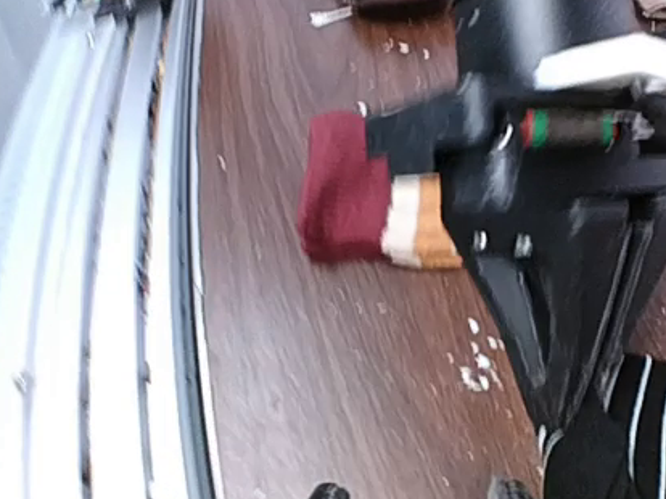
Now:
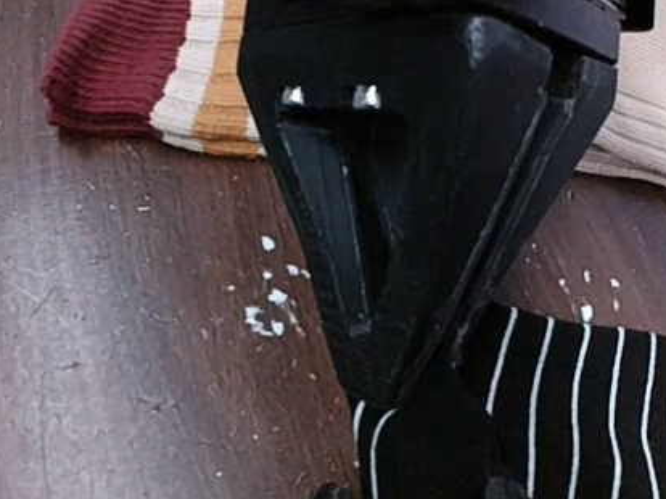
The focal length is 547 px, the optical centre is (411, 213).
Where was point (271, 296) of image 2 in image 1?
[479, 363]
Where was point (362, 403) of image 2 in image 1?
[544, 430]
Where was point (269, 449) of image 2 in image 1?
[481, 464]
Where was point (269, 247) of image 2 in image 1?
[475, 329]
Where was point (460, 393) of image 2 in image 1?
[606, 420]
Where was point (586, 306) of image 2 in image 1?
out of view
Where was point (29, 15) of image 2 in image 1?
[263, 165]
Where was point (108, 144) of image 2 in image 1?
[350, 265]
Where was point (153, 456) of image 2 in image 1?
[400, 472]
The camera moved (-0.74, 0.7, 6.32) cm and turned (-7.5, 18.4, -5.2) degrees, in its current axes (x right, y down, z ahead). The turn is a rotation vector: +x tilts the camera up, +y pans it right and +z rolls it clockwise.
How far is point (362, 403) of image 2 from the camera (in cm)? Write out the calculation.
Match in image 1: (544, 430)
Lens distortion: too large to triangulate
Depth ~ 11.1 cm
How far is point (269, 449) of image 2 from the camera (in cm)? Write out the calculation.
Match in image 1: (481, 464)
Lens distortion: too large to triangulate
Depth ~ 11.2 cm
